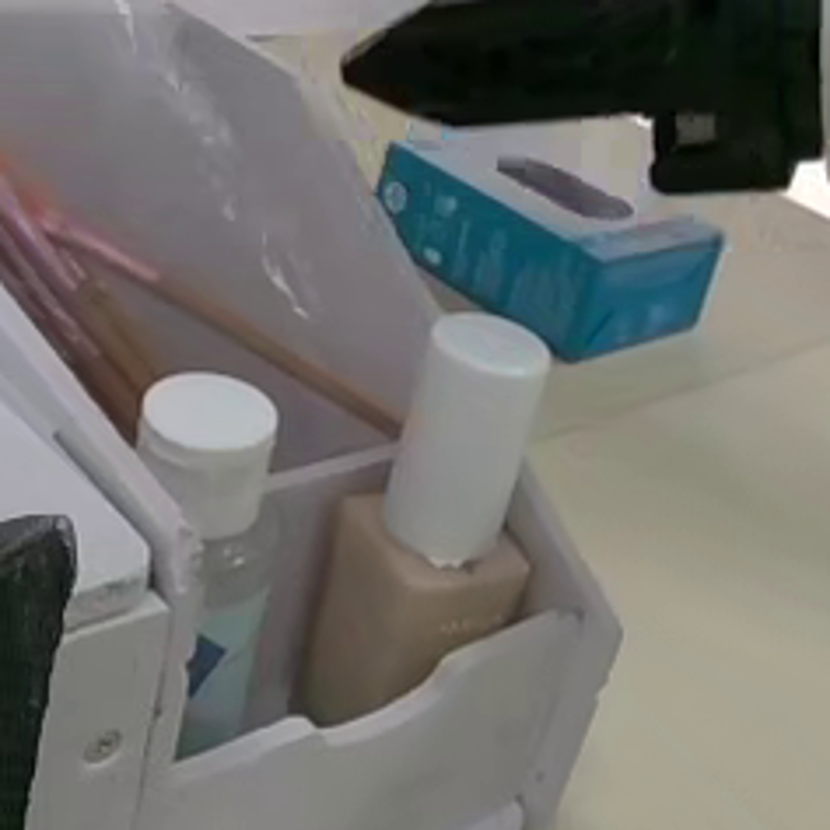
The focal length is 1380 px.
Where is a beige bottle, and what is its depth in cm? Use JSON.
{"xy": [425, 562], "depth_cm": 27.8}
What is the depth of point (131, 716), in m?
0.198
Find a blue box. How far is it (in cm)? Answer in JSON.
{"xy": [520, 218], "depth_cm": 53.3}
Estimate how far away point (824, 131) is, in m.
0.272
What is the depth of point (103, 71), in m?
0.333
